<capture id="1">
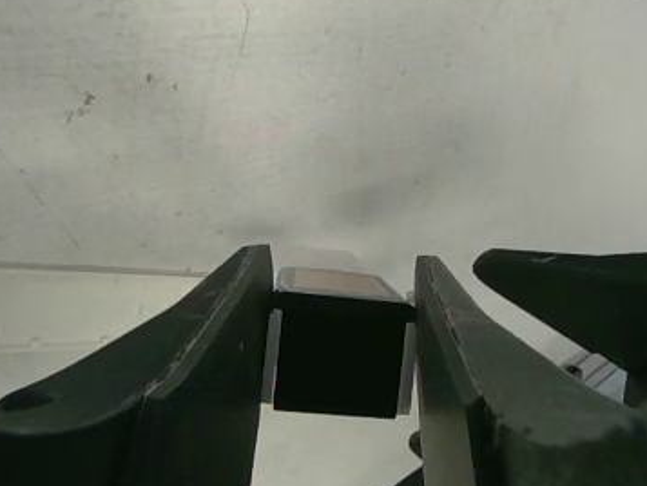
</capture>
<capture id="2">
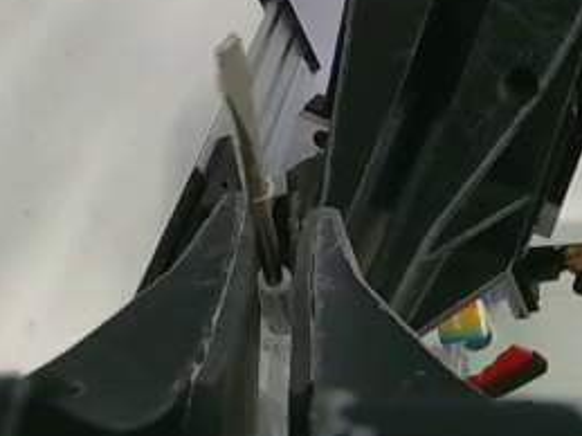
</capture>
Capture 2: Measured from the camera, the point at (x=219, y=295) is 102 millimeters away.
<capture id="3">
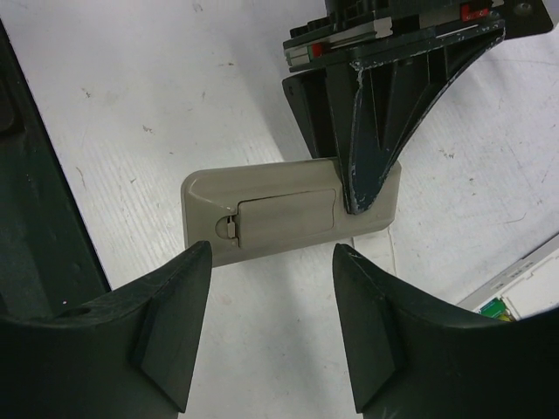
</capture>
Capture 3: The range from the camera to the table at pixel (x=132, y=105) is 252 millimeters.
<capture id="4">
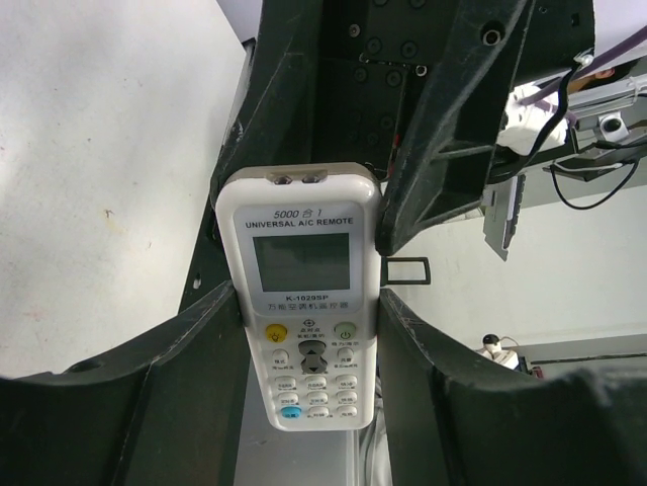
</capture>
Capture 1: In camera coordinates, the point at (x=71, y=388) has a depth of 81 millimeters.
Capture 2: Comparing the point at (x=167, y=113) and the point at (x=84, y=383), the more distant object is the point at (x=167, y=113).
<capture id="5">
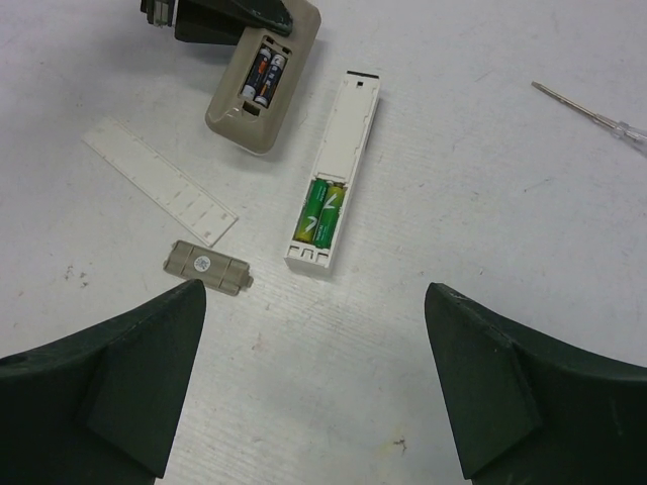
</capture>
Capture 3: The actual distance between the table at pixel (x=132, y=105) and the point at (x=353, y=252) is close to 205 millimeters.
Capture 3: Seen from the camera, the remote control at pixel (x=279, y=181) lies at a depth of 173 millimeters.
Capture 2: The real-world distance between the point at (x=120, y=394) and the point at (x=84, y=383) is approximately 5 millimeters.
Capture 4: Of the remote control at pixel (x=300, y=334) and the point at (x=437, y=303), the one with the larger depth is the point at (x=437, y=303).
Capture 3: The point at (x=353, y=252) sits 130 millimeters from the camera.
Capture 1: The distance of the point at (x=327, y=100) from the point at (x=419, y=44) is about 68 millimeters.
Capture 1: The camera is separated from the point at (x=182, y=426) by 84 millimeters.
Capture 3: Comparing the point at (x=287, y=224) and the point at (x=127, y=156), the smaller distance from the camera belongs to the point at (x=287, y=224).
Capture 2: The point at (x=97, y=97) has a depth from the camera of 539 millimeters.
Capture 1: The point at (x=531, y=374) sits 85 millimeters from the camera.
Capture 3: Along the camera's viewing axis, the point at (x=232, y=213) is 164 millimeters out.
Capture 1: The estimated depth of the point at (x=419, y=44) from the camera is 351 millimeters.
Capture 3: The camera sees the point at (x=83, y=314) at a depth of 72 millimeters.
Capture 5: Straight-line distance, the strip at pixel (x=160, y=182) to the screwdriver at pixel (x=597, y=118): 324 millimeters.
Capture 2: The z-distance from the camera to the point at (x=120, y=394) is 74 millimeters.
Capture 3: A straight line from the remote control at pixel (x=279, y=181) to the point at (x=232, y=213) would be 29 millimeters long.
